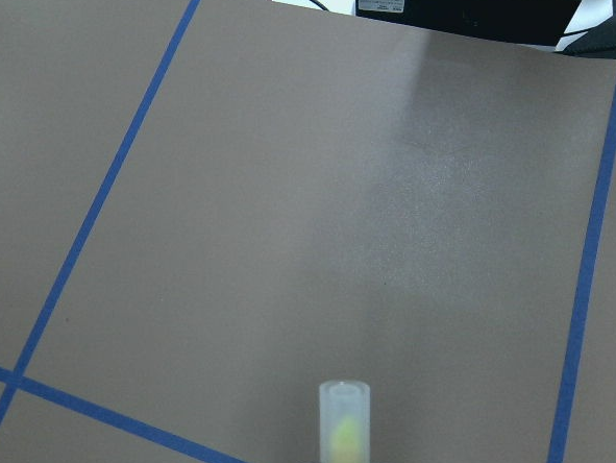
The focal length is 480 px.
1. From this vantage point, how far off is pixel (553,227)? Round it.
around 16 inches
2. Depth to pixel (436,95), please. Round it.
around 18 inches
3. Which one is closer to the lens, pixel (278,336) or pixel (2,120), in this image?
pixel (278,336)
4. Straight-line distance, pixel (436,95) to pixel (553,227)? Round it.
around 6 inches
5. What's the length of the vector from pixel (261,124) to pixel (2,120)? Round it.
around 11 inches
